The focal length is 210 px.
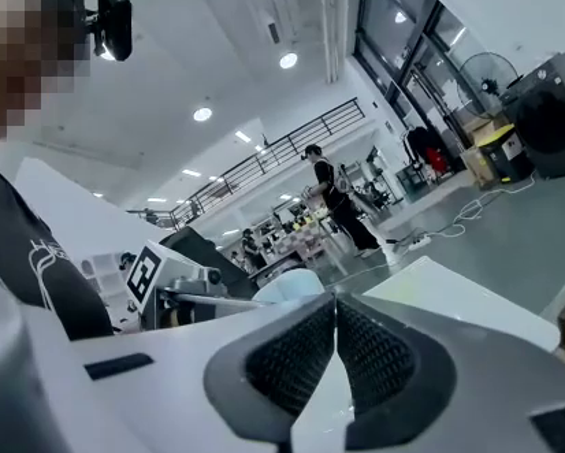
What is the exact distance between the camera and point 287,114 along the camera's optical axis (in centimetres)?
696.9

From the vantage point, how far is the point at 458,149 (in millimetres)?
3107

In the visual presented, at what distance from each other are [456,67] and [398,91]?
2.306 metres

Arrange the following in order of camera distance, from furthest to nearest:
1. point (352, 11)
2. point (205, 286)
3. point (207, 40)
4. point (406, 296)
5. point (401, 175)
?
point (401, 175) → point (207, 40) → point (352, 11) → point (406, 296) → point (205, 286)

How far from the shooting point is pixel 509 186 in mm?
1290

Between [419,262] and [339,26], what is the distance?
20.730 feet

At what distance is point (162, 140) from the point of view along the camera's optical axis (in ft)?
22.173

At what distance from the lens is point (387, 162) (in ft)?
19.706

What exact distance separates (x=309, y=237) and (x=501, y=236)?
1.843 metres

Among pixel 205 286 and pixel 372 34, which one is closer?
pixel 205 286

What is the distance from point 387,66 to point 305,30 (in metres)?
2.554

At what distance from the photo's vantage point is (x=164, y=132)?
6506mm

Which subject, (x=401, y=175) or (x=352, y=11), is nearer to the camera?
(x=352, y=11)

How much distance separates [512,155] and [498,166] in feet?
0.725

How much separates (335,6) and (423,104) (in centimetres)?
328.1

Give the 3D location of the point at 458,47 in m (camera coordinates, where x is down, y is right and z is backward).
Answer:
(-2.688, 2.497, -1.634)

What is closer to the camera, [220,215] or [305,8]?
[305,8]

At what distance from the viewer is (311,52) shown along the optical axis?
16.840ft

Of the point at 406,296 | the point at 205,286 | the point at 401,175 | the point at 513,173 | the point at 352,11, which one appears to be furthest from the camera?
the point at 401,175

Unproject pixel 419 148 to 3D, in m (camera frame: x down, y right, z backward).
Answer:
(-1.764, 3.080, -3.801)

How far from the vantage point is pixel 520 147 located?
1.096m

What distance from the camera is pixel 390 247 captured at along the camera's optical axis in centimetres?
230.9

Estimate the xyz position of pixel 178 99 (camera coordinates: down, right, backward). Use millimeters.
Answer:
(-3694, -3372, -5569)
